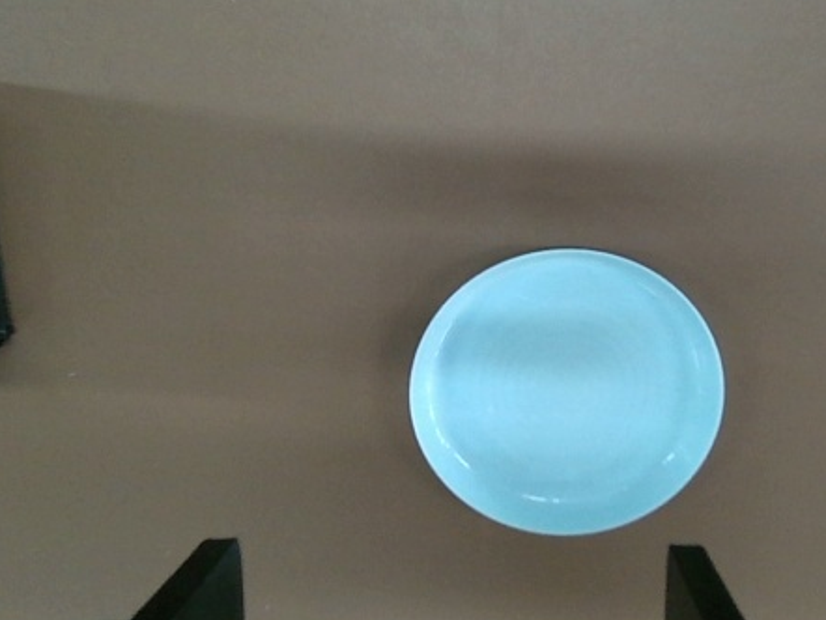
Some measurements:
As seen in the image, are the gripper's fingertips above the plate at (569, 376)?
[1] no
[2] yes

[1]

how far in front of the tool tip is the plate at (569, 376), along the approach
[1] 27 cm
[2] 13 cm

[1]

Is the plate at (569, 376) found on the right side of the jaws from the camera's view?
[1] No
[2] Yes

[2]

